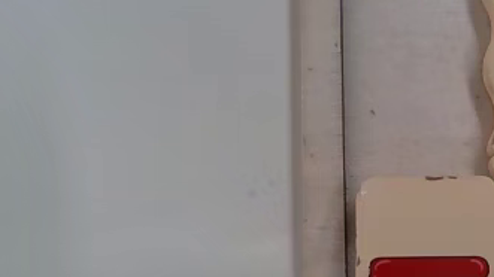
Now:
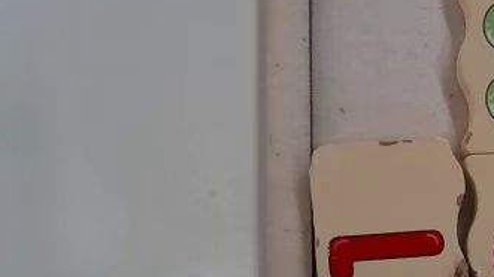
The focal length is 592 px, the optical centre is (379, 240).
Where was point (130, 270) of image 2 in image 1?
[172, 266]
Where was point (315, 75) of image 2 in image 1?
[347, 78]
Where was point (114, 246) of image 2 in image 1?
[156, 243]
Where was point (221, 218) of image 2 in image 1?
[258, 216]
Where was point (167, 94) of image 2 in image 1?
[205, 98]
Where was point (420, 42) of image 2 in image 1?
[447, 46]
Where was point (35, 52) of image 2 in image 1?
[79, 59]
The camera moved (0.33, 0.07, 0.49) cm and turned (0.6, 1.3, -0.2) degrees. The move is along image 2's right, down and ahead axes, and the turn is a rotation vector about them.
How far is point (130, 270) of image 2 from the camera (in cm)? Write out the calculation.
Match in image 1: (172, 266)
Lens distortion: small
Corrected for the turn = (172, 266) rotated by (-0.6, -1.3, 0.2) degrees = (157, 272)
Disparity in x = 157 - 130 = 27 px
Pixels from centre = 157 - 379 = -222 px
Depth = (focal length × move right - pixels from centre × move ahead) / disparity = (592 × 0.33 - (-222) × 0.49) / 27 = (195.36 - (-108.78)) / 27 = 304.14 / 27 = 11.3 cm
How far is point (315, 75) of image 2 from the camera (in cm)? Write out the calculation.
Match in image 1: (347, 78)
Lens distortion: small
Corrected for the turn = (347, 78) rotated by (-0.6, -1.3, 0.2) degrees = (334, 84)
Disparity in x = 334 - 315 = 19 px
Pixels from centre = 334 - 379 = -45 px
Depth = (focal length × move right - pixels from centre × move ahead) / disparity = (592 × 0.33 - (-45) × 0.49) / 19 = (195.36 - (-22.05)) / 19 = 217.41 / 19 = 11.4 cm
